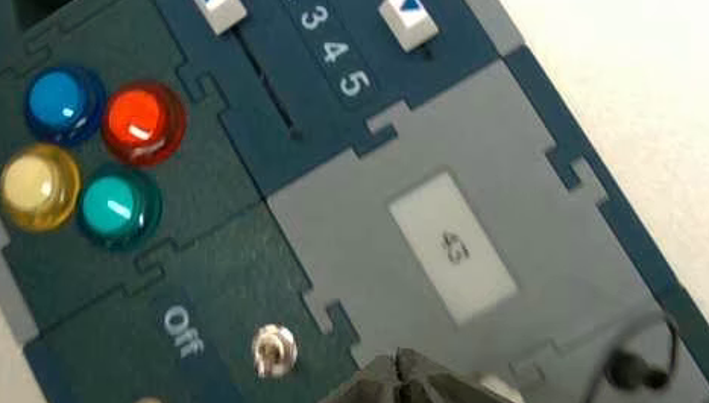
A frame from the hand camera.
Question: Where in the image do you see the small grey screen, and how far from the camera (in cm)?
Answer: (456, 247), 22.4 centimeters

